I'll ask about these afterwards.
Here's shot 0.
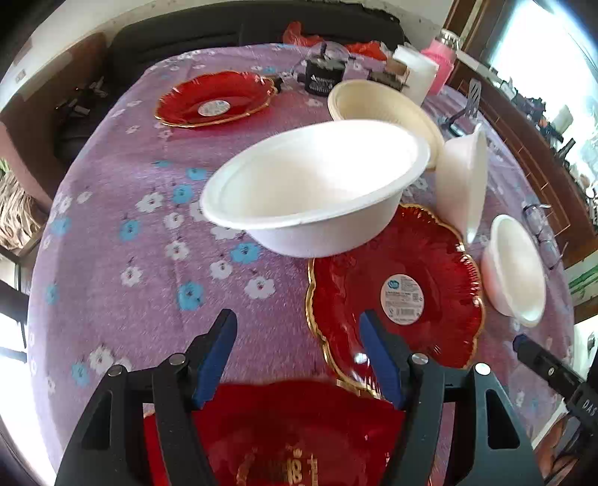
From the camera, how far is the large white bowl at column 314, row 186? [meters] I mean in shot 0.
0.168 m

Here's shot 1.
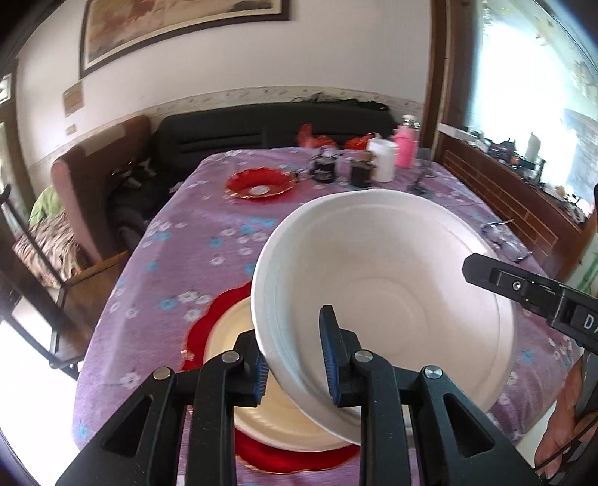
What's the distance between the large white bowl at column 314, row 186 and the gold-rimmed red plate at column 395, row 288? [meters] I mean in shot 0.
0.108 m

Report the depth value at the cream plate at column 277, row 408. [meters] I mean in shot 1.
0.117 m

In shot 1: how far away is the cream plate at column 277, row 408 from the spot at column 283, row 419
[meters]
0.009 m

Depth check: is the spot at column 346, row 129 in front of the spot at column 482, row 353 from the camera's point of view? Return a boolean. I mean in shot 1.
False

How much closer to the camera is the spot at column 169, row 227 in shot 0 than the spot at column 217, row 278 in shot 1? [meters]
0.136 m

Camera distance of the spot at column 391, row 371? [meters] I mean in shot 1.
0.068 m

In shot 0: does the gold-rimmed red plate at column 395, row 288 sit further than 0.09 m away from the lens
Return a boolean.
True

